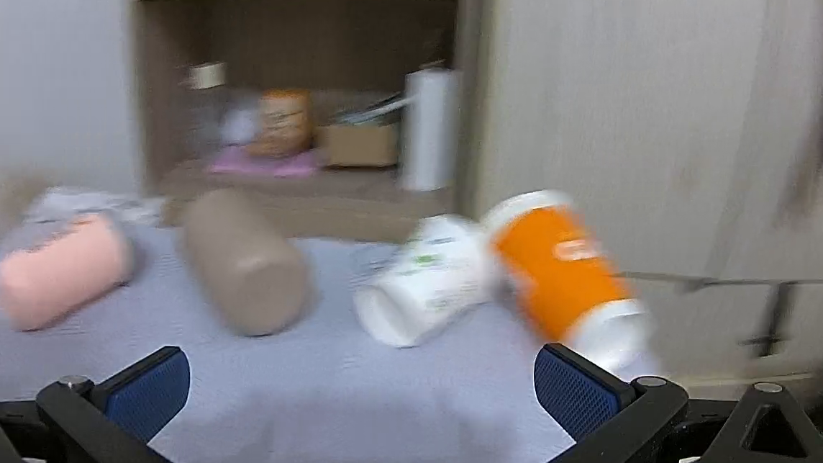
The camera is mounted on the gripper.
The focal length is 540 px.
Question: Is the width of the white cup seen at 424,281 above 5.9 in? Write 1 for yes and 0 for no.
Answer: 0

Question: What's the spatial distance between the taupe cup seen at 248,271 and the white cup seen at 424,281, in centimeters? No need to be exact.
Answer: Roughly 11 cm.

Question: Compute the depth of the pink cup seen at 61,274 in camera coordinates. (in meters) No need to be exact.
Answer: Roughly 0.35 m.

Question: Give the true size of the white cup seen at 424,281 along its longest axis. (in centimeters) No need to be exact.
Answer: Roughly 11 cm.

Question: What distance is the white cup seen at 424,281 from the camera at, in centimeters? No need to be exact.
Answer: Roughly 35 cm.

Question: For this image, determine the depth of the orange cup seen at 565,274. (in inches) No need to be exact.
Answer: Roughly 14 in.

